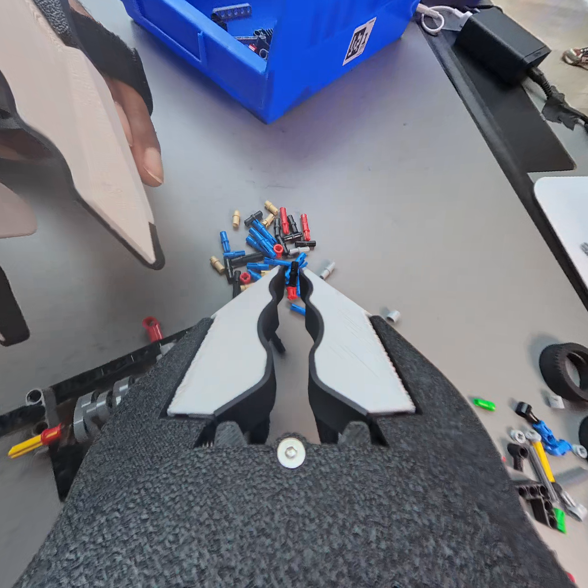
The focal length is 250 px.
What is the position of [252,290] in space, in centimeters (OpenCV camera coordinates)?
(-1.9, -0.2, 11.1)

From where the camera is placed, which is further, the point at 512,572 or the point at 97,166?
the point at 97,166

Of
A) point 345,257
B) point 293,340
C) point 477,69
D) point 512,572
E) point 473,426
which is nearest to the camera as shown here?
point 512,572

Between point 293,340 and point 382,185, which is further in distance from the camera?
point 382,185

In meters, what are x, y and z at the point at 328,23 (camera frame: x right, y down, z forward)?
(0.027, -0.209, 0.191)

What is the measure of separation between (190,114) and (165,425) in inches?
10.10

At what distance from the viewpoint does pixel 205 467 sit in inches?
1.94

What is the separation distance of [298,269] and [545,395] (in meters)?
0.214

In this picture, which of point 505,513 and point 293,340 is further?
point 293,340

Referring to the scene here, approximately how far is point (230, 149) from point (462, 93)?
304mm

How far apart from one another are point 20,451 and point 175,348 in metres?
0.102

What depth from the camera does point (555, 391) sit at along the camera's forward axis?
18.7 cm

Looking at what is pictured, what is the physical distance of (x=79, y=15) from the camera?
0.085 metres

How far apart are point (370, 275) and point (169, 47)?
28.5cm

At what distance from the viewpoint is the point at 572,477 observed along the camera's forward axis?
16.8 cm

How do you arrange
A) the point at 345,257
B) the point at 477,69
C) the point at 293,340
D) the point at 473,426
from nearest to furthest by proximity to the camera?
the point at 473,426, the point at 293,340, the point at 345,257, the point at 477,69

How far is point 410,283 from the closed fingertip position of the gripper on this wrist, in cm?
10.7

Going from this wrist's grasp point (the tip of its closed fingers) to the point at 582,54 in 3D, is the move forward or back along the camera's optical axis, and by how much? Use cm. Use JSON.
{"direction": "forward", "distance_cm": 29.6}

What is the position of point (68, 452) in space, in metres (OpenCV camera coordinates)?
(-0.113, 0.080, 0.124)

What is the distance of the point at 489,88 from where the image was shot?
1.049 ft

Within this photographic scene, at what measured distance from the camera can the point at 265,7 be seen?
0.290 metres

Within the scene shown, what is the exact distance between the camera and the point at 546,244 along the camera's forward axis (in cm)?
24.2

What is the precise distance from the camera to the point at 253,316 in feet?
0.314

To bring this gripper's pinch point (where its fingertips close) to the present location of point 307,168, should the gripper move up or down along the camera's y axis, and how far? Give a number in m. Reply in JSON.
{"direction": "up", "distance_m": 0.099}

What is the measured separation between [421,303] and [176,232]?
0.196 m

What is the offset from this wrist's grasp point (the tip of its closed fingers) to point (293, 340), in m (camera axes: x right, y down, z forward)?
(0.000, 0.046, 0.017)

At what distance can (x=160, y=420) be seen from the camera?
2.41 inches
